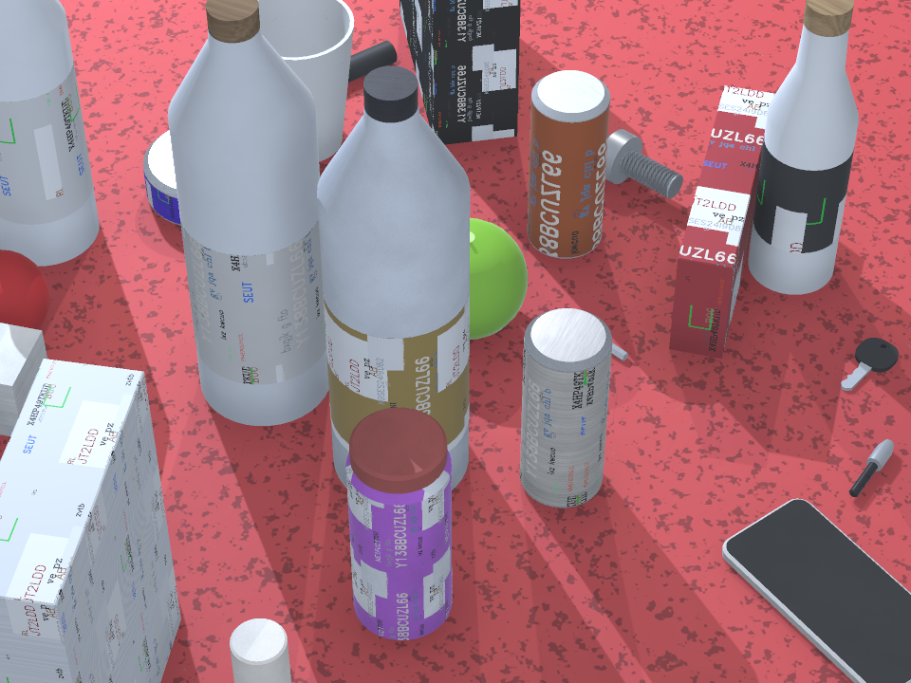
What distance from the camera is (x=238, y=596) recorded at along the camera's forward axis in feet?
4.464

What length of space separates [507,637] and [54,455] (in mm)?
328

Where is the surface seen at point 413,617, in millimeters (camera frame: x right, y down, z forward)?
(-25, 163, 1315)

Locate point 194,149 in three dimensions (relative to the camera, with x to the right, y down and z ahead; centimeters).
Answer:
(-15.3, -11.2, 129.6)

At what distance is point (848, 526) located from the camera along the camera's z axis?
1398 millimetres

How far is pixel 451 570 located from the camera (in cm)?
132.2

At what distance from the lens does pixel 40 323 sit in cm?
149.0

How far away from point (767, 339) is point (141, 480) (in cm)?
49.3

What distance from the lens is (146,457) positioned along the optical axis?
47.93 inches

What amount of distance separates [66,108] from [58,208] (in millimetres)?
80

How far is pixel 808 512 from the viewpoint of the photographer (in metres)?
1.395

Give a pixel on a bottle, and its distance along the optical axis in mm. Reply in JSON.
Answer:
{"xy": [807, 158], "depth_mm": 1453}

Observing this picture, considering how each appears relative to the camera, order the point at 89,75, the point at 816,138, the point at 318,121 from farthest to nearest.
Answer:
the point at 89,75 → the point at 318,121 → the point at 816,138

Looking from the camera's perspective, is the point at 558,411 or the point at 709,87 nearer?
the point at 558,411

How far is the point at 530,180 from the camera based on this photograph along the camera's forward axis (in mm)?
1535

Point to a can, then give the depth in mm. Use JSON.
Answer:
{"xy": [565, 406], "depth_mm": 1335}

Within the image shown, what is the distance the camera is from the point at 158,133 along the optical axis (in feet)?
5.456

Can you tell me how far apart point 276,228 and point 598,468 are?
0.253 meters

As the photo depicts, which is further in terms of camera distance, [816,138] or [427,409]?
[816,138]
